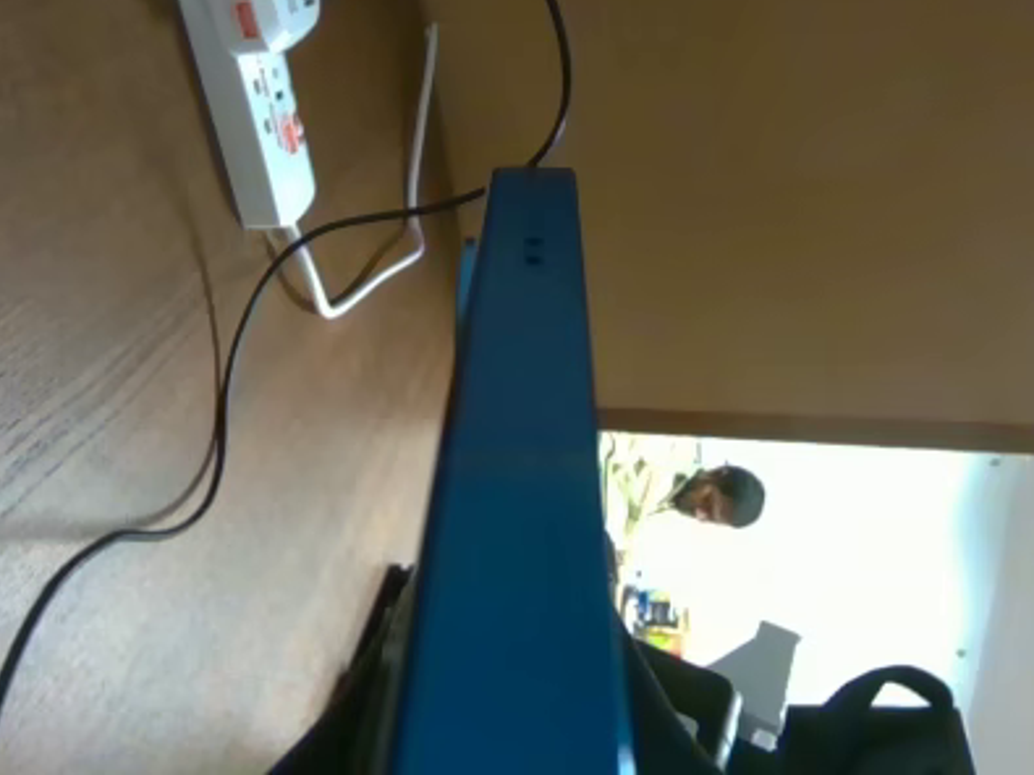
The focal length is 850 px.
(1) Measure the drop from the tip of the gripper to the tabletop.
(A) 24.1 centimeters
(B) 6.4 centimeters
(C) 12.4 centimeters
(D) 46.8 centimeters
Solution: (A) 24.1 centimeters
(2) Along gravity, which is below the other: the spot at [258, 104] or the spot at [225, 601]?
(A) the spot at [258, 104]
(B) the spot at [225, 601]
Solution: (B) the spot at [225, 601]
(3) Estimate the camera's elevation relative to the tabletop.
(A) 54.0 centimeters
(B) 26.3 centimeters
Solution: (B) 26.3 centimeters
